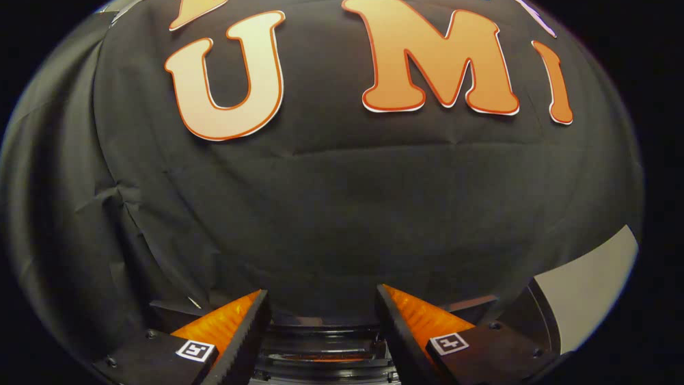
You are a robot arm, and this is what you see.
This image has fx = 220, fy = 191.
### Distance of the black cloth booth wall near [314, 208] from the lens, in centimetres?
Roughly 48.7 cm

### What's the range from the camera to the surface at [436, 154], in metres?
Roughly 0.418 m

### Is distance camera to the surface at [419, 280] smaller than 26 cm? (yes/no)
No

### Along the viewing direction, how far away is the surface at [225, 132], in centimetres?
Roughly 40.8 cm

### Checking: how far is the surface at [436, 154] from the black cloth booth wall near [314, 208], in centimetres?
Roughly 29.4 cm

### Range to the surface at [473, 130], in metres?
Roughly 0.388 m

